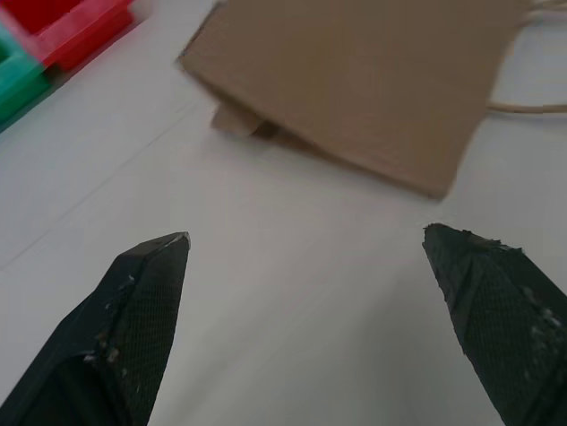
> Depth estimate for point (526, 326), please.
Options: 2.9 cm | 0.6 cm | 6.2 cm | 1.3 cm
6.2 cm
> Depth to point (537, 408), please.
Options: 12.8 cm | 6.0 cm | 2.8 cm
6.0 cm
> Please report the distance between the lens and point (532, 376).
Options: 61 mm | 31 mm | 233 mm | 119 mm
61 mm
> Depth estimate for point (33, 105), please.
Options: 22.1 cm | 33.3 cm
33.3 cm
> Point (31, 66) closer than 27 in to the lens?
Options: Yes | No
Yes
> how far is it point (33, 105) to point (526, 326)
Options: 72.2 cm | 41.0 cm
41.0 cm
